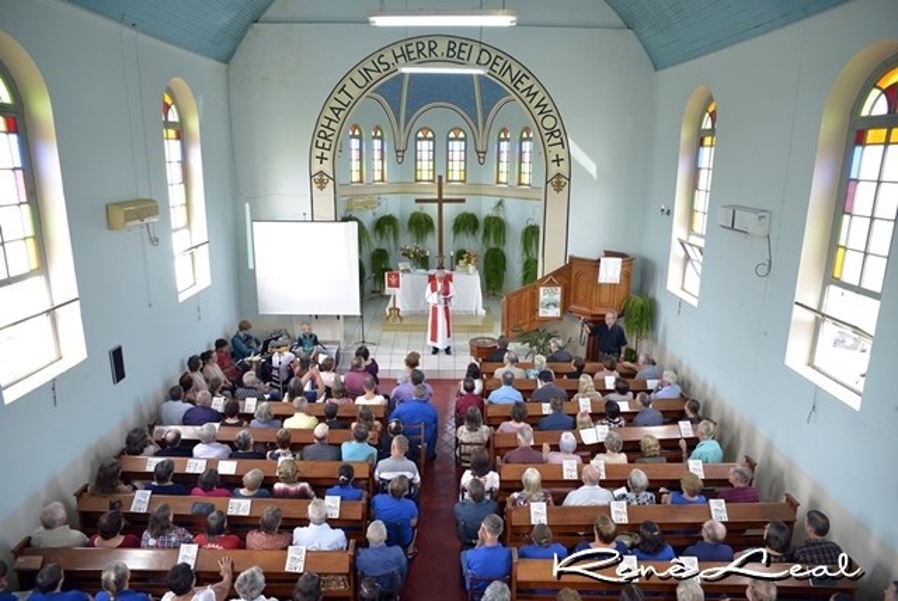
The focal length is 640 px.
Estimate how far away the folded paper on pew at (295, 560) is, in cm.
444.5
